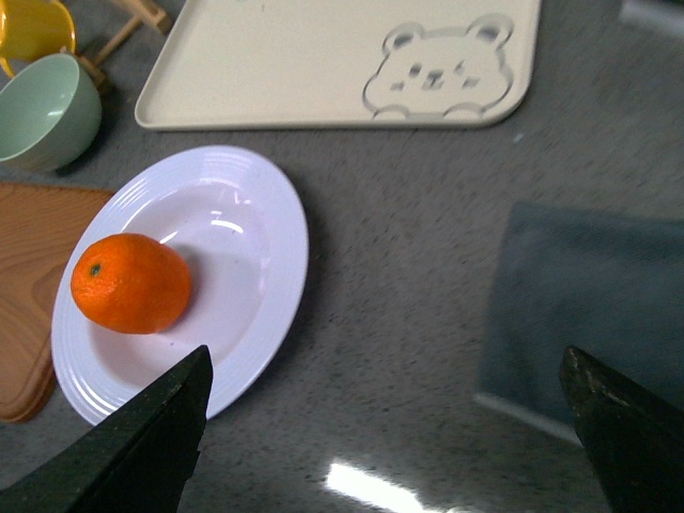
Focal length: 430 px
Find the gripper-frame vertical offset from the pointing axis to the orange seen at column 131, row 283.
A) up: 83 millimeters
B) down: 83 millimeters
B)
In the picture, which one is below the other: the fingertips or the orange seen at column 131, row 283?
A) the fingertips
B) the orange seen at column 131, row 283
A)
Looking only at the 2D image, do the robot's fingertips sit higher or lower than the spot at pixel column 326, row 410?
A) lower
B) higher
B)
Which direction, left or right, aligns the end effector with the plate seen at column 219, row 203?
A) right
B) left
B)
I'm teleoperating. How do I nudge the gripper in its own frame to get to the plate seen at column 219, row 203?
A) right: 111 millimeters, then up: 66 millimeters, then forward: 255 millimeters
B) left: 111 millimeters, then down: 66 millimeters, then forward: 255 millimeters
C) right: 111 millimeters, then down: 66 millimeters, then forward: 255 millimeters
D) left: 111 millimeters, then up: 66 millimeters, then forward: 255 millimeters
B)
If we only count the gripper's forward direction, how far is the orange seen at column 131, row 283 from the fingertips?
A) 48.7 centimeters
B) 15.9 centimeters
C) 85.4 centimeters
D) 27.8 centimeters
B)
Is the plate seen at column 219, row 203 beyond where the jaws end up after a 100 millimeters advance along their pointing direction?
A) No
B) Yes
B)
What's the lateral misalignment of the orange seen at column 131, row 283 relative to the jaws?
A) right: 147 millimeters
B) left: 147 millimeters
B)
